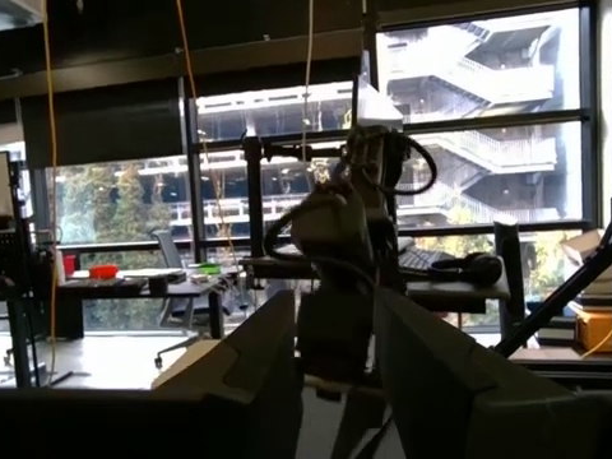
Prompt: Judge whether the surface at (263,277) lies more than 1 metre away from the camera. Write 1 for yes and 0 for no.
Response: 1

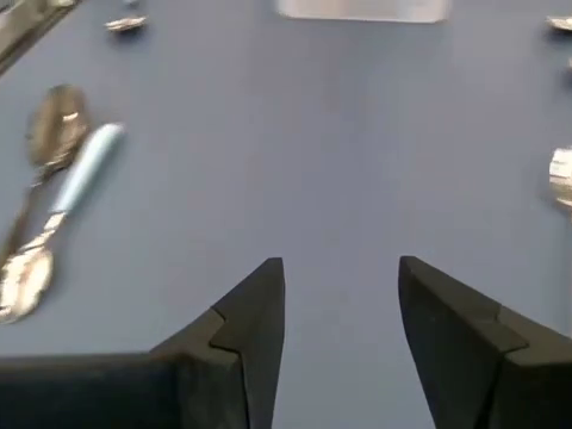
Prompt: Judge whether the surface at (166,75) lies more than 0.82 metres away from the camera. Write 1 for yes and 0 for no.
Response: 0

